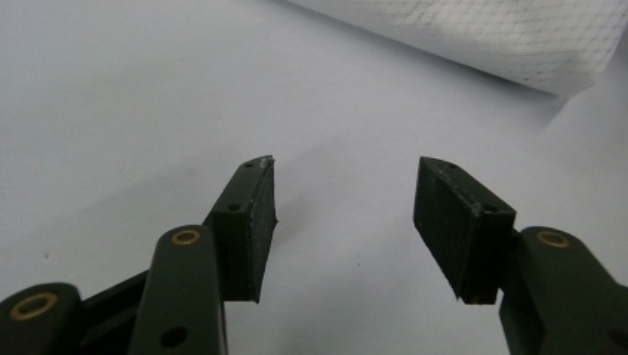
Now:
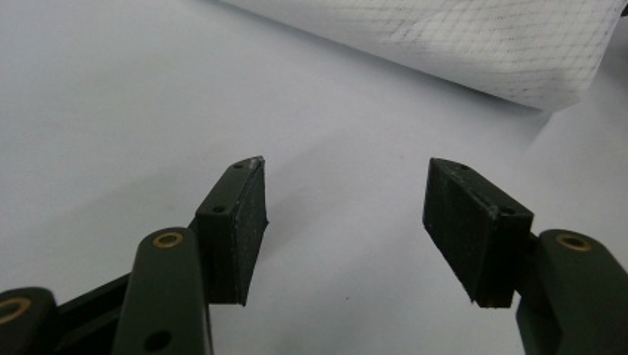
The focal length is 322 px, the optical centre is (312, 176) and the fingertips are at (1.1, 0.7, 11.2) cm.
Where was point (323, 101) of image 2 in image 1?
[335, 93]
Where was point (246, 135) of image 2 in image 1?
[257, 132]
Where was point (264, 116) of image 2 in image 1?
[275, 112]
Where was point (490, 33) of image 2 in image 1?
[505, 15]
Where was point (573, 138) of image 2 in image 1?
[589, 123]
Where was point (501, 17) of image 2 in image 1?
out of view
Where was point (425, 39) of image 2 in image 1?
[440, 21]
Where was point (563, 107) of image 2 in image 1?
[578, 90]
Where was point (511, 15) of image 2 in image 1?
out of view
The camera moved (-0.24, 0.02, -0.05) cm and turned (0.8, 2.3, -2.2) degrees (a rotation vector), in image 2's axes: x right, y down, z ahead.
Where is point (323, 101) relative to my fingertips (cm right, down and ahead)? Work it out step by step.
Same point in image 1: (335, 93)
Lens distortion: small
With the camera's turn undone = (335, 93) rotated by (-0.8, -2.3, 2.2) degrees = (325, 99)
Shift in x = 325 - 323 = 2 px, too small to triangulate
Depth by eye ≈ 16.4 cm
Right of the camera = (x - centre x) * depth / focal length = (323 - 312) * 16.4 / 322 = 0.6 cm
Down from the camera = (y - centre y) * depth / focal length = (101 - 176) * 16.4 / 322 = -3.8 cm
Offset = (right, down, depth) - fingertips = (0.6, -3.8, 16.4) - (1.1, 0.7, 11.2) = (-0.5, -4.5, 5.2) cm
Between the fingers? no
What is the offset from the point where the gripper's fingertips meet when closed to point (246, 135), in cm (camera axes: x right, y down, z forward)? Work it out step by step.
Same point in image 1: (257, 132)
Lens distortion: small
With the camera's turn undone = (257, 132) rotated by (-0.8, -2.3, 2.2) degrees = (245, 134)
Shift in x = 245 - 246 = -1 px, too small to triangulate
Depth by eye ≈ 14.6 cm
Right of the camera = (x - centre x) * depth / focal length = (246 - 312) * 14.6 / 322 = -3.0 cm
Down from the camera = (y - centre y) * depth / focal length = (135 - 176) * 14.6 / 322 = -1.9 cm
Offset = (right, down, depth) - fingertips = (-3.0, -1.9, 14.6) - (1.1, 0.7, 11.2) = (-4.1, -2.6, 3.4) cm
Between the fingers? no
